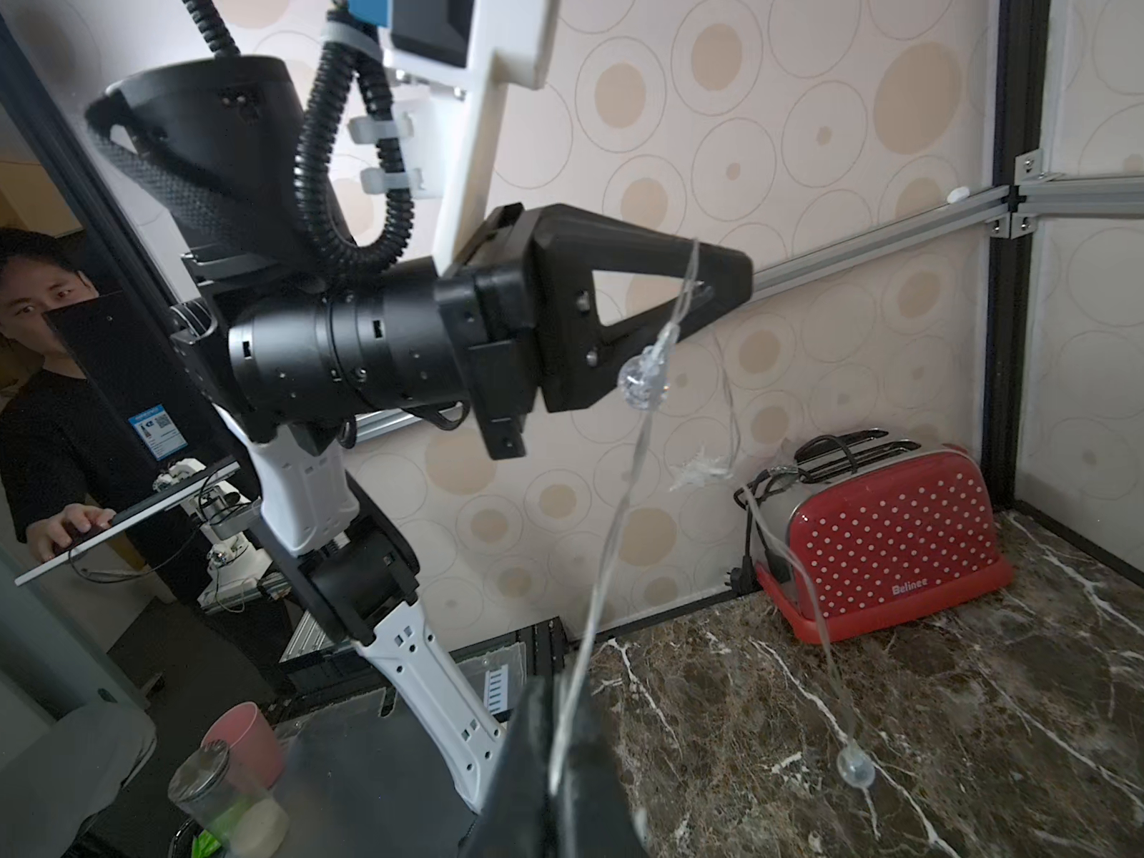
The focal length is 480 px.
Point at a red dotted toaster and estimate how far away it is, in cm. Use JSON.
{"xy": [877, 502], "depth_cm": 57.5}
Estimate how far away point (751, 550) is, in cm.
73.6
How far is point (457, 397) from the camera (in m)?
0.20
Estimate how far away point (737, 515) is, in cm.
76.7
